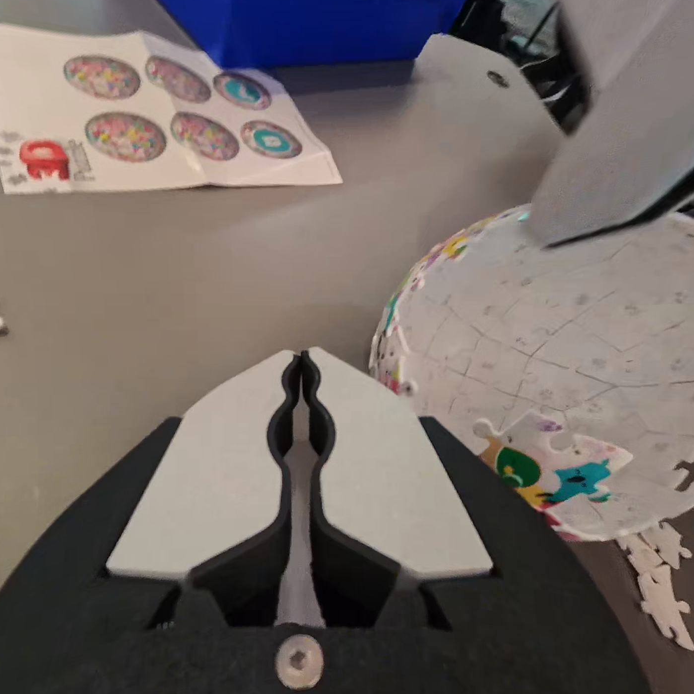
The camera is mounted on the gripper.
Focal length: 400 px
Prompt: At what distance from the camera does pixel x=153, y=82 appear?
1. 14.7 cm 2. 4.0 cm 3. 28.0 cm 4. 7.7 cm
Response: 3. 28.0 cm

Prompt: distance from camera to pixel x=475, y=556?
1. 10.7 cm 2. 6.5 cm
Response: 2. 6.5 cm

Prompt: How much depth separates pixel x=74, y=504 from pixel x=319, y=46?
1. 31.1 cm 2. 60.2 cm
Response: 1. 31.1 cm

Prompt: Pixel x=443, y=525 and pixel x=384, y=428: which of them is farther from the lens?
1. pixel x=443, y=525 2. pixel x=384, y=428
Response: 2. pixel x=384, y=428

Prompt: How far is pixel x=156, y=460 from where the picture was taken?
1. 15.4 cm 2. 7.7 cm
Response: 2. 7.7 cm

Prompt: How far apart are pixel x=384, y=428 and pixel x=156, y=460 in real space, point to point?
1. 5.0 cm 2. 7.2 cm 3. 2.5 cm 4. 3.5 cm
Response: 1. 5.0 cm

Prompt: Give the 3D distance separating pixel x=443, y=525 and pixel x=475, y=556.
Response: 0.7 cm

